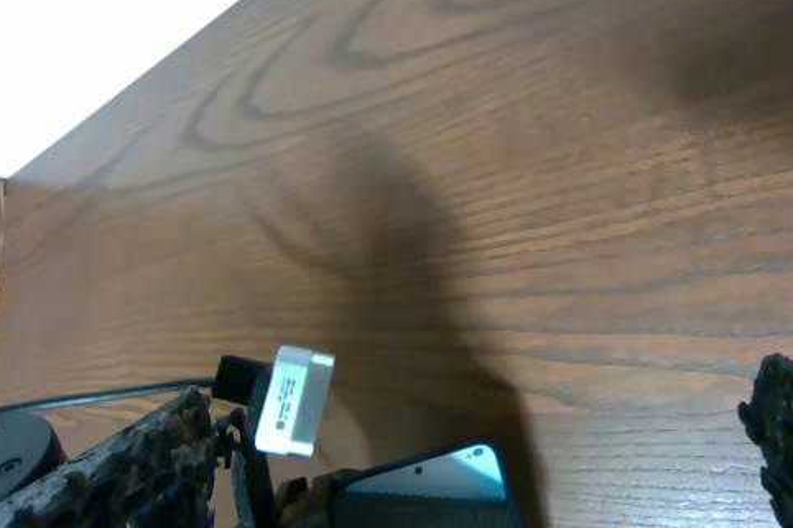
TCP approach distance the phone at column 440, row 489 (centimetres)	10
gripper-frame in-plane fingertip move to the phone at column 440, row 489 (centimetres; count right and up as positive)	[-1, -14]
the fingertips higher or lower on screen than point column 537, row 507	higher
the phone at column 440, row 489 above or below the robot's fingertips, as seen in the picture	below
